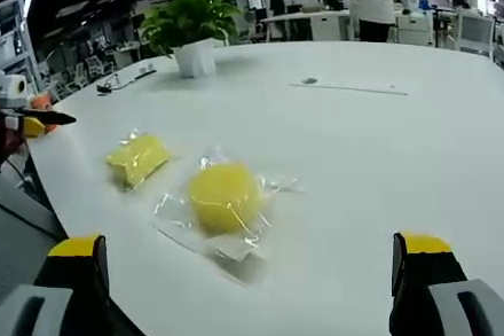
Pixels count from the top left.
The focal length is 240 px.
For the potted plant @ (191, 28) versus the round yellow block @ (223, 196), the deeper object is the potted plant.
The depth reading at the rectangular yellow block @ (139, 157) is 35.4 cm.
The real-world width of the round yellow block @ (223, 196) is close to 7.9 cm.
